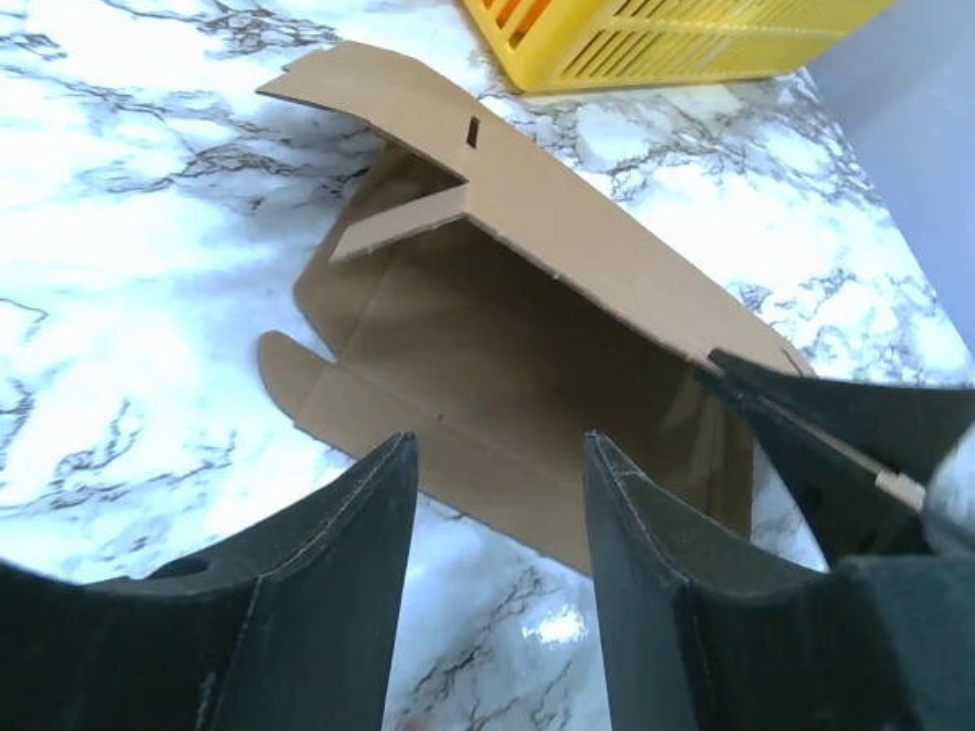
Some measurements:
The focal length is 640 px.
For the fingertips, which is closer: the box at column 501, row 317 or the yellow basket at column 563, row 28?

The box

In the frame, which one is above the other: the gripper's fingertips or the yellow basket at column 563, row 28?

The yellow basket at column 563, row 28

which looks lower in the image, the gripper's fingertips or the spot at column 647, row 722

The spot at column 647, row 722

